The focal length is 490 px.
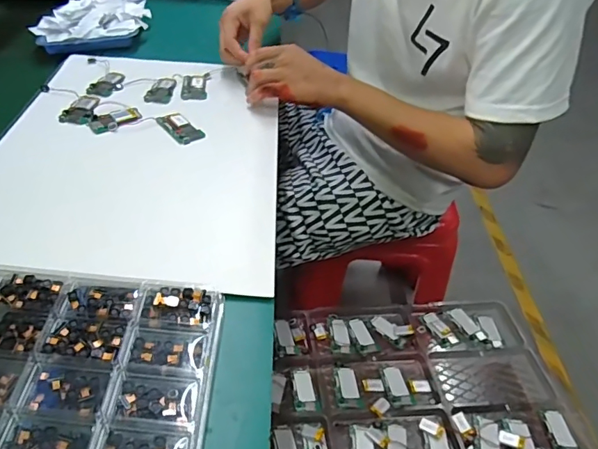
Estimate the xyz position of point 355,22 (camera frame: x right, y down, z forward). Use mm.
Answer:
(92, -338, 824)

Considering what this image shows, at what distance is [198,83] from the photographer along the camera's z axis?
734 mm

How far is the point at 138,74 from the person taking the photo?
0.729 meters

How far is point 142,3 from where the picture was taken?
880mm

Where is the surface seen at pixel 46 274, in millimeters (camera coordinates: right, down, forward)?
(-223, 45, 407)

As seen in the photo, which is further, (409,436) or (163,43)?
(163,43)

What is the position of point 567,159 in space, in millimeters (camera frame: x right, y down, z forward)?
(895, -222, 1761)

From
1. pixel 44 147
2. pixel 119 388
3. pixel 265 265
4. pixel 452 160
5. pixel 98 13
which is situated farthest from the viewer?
pixel 98 13

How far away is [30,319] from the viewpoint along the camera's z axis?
1.220ft

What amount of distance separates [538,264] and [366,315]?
851 mm

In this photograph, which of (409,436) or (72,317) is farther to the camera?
(409,436)

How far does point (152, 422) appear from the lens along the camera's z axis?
1.102 feet

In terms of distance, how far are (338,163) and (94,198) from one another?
0.458m

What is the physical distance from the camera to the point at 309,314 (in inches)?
33.85

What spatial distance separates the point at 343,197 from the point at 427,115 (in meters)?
0.218

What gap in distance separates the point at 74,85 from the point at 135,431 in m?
0.549

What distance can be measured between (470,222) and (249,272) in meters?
1.283

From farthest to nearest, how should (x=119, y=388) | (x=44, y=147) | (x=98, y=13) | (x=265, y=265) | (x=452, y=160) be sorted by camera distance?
1. (x=98, y=13)
2. (x=452, y=160)
3. (x=44, y=147)
4. (x=265, y=265)
5. (x=119, y=388)

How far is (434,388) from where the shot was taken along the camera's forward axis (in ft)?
2.586

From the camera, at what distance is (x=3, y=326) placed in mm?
366

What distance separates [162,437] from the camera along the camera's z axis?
1.085 feet

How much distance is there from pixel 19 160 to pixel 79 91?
180 mm

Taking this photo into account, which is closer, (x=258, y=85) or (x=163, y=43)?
(x=258, y=85)
